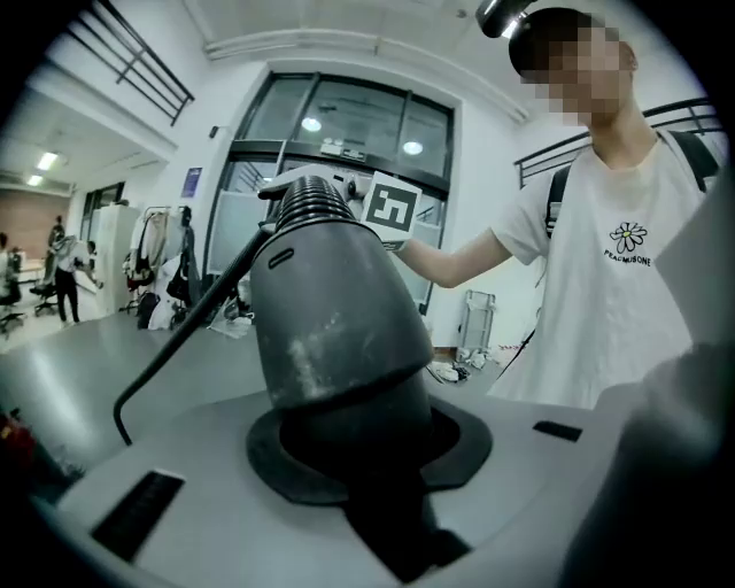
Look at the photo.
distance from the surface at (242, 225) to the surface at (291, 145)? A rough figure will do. Approximately 1.37m.
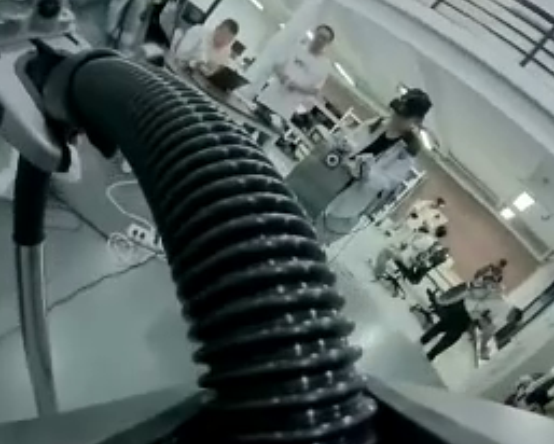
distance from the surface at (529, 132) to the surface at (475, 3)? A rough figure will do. Approximately 1.69m.
